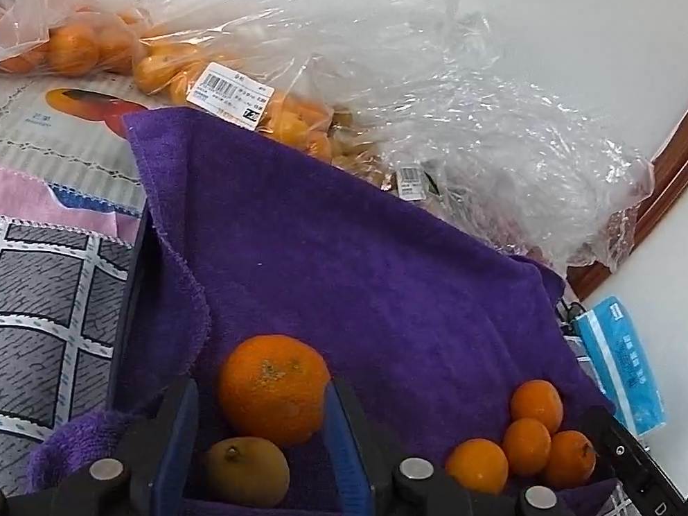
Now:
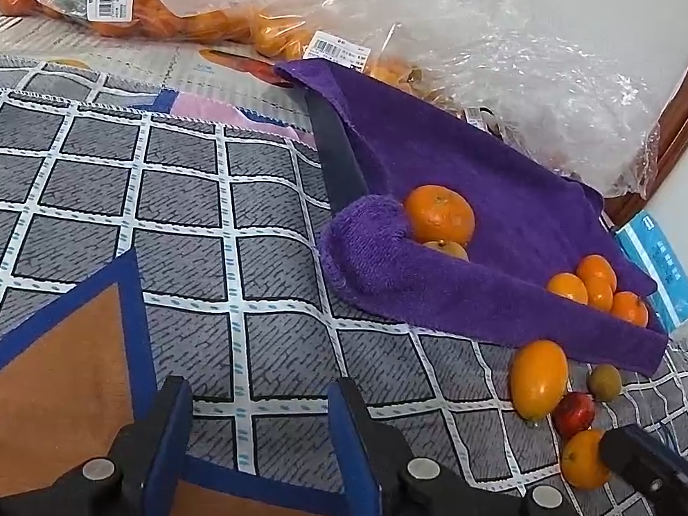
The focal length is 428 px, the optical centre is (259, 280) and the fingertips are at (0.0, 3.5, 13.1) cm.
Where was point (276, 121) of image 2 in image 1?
[97, 203]
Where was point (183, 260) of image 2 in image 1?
out of view
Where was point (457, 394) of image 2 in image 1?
out of view
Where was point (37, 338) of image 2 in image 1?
out of view
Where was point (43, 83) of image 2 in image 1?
out of view
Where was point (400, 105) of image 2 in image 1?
[289, 176]
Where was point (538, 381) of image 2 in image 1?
out of view
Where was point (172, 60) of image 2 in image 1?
[3, 110]
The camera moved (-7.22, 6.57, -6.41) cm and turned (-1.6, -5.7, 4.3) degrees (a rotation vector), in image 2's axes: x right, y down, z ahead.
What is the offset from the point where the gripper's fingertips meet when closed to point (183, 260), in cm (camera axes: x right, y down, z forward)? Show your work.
Same point in image 1: out of view, so can't triangulate
Estimated depth ≈ 15.9 cm
Right of the camera = (x - centre x) · depth / focal length = (183 - 259) · 15.9 / 428 = -2.8 cm
Down from the camera = (y - centre y) · depth / focal length = (260 - 280) · 15.9 / 428 = -0.7 cm
From the fingertips = (right, down, depth) - fingertips = (-2.8, -0.7, 15.9) - (0.0, 3.5, 13.1) = (-2.8, -4.2, 2.8) cm
Between the fingers? no
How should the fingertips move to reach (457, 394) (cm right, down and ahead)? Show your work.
Same point in image 1: out of view, so can't triangulate
Estimated depth ≈ 16.5 cm
Right of the camera ≈ 8.5 cm
Down from the camera ≈ 4.9 cm
From the fingertips = (right, down, depth) - fingertips = (8.5, 4.9, 16.5) - (0.0, 3.5, 13.1) = (8.5, 1.4, 3.4) cm
Between the fingers? no
